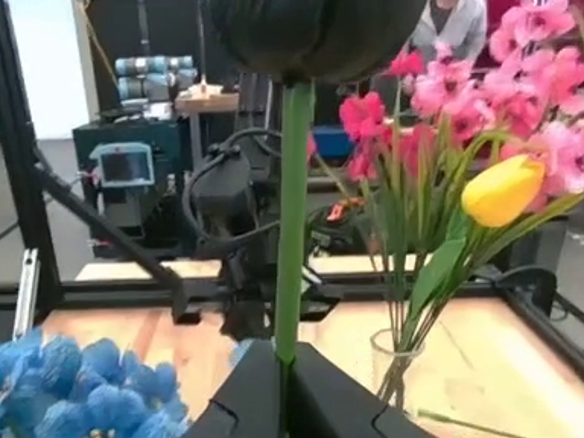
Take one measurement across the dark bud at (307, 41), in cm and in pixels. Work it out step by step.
Physical size ~ 3.2 cm
Edges: (221, 41), (405, 41)
Apparent size = 405 - 221 = 184 px
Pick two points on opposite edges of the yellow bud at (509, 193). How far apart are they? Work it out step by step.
Physical size ~ 3.3 cm
Edges: (485, 169), (525, 209)
Apparent size = sqrt((525 - 485)**2 + (209 - 169)**2) = 57 px
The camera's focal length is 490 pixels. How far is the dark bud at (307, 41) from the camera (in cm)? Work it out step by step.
Depth = focal length * physical size / apparent size = 490 * 3.2 / 184 = 8.5 cm
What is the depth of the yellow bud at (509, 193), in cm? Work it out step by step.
Depth = focal length * physical size / apparent size = 490 * 3.3 / 57 = 28.4 cm
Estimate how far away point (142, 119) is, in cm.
269.0
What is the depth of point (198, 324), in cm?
74.2
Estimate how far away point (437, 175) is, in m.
0.340
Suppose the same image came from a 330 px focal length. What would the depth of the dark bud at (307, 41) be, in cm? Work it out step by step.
Depth = focal length * physical size / apparent size = 330 * 3.2 / 184 = 5.7 cm
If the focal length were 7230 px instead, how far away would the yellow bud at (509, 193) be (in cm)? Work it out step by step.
Depth = focal length * physical size / apparent size = 7230 * 3.3 / 57 = 418.6 cm
